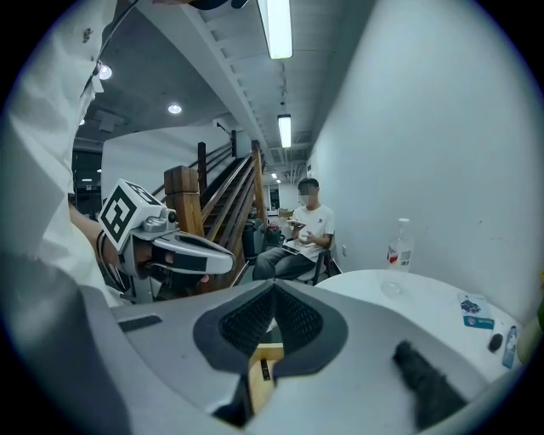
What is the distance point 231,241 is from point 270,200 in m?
3.428

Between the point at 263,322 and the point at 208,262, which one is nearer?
the point at 263,322

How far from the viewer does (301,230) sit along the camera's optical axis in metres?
1.217

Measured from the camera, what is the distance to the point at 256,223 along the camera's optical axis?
2.153 metres

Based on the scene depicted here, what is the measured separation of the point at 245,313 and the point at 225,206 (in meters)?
1.302

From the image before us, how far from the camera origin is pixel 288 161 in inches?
163.38

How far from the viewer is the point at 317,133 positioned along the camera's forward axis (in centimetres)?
218.0

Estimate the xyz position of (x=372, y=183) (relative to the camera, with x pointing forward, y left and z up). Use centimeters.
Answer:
(79.3, -70.4, 24.3)

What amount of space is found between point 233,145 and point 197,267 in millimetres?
5491

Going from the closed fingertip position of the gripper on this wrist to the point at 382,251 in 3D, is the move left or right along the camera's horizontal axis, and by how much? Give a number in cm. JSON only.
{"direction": "right", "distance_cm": 72.4}

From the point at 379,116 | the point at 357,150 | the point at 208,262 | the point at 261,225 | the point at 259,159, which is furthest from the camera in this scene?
the point at 259,159

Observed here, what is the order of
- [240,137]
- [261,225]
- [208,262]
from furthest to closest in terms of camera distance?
[240,137] → [261,225] → [208,262]

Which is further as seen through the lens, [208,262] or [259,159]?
[259,159]

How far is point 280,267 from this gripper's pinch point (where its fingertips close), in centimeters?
89.5

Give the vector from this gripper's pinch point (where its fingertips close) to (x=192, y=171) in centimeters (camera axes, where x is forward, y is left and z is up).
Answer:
(59.2, 51.8, 34.2)

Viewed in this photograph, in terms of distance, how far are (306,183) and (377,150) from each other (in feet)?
2.091

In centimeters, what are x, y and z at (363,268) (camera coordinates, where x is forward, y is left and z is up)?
(95.7, -76.5, -45.4)

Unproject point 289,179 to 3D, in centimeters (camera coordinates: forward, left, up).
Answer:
(460.5, -49.0, 138.2)

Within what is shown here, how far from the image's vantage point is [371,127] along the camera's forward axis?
2.196ft

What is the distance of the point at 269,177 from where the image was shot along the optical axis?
4.709 meters

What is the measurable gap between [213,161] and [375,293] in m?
4.152

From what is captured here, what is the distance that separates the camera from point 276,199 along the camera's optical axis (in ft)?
15.730

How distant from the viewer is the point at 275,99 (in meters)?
1.612

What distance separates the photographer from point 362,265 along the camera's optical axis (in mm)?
973

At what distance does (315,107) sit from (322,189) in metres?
1.516

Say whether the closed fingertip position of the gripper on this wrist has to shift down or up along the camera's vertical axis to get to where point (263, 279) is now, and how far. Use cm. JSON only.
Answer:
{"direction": "down", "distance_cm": 37.4}

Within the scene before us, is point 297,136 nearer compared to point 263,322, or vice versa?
point 263,322
